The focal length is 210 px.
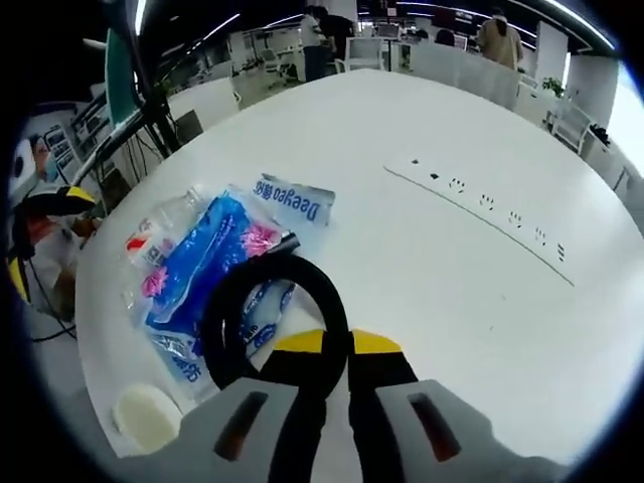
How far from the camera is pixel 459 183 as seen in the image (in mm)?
219

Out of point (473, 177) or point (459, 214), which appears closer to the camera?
point (459, 214)

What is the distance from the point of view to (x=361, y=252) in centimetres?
17.8

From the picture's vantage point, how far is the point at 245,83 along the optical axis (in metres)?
3.66

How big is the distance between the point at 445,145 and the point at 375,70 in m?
0.64

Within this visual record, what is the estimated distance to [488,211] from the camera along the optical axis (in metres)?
0.19

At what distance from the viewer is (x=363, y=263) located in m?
0.17

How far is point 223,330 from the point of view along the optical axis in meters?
0.12

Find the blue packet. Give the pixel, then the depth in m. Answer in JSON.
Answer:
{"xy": [206, 264], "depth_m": 0.138}

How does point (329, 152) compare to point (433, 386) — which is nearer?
point (433, 386)

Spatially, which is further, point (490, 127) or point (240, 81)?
point (240, 81)

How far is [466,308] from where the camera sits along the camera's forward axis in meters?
0.14

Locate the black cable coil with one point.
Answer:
(269, 321)

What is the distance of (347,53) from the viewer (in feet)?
6.13

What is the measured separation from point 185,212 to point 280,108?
0.36 metres

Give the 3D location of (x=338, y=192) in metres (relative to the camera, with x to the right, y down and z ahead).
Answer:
(0.005, -0.044, 0.224)

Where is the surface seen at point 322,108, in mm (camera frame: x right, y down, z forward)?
(-23, -261, 387)

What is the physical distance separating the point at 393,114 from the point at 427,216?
0.26m

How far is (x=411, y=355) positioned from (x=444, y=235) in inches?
4.37
